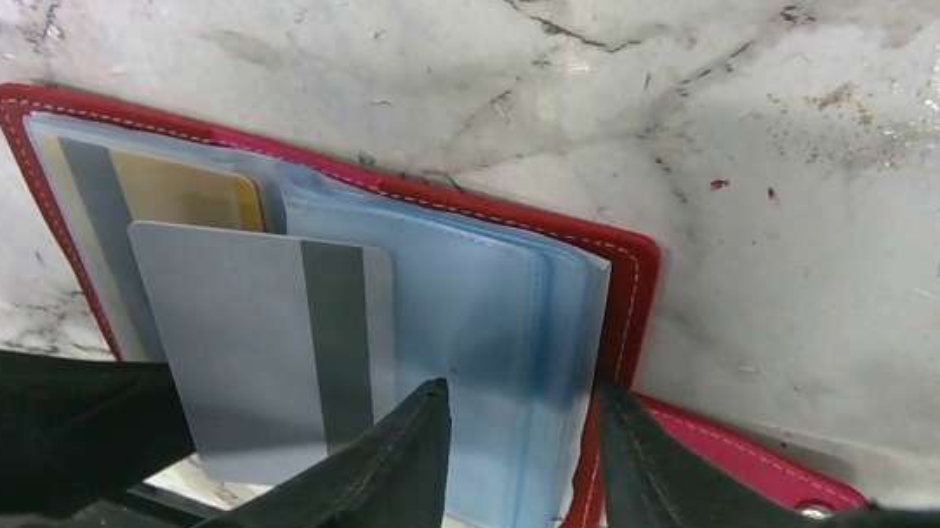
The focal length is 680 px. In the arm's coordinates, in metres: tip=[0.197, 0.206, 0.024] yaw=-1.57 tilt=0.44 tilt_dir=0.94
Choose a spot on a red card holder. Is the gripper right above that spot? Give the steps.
Red card holder: at (631, 254)
Going straight down, the gripper lands at: (525, 392)
Offset right in the image ≈ 0.020 m
Offset up in the image ≈ 0.033 m
Image right, in the arm's axes = (cos(yaw), sin(yaw)) = (cos(-1.57), sin(-1.57)) = (0.001, -1.000)
Image up, in the arm's axes = (-sin(yaw), cos(yaw)) = (1.000, 0.001)
Move = offset right × image right + offset up × image up = 0.020 × (0.001, -1.000) + 0.033 × (1.000, 0.001) = (0.033, -0.020) m
Goal = tip + move = (0.197, 0.206) + (0.033, -0.020) = (0.230, 0.186) m
Distance to move = √(0.033² + (-0.020)²) = 0.039 m
Lined up (within 0.02 m)? 0.039 ≥ 0.02, so no
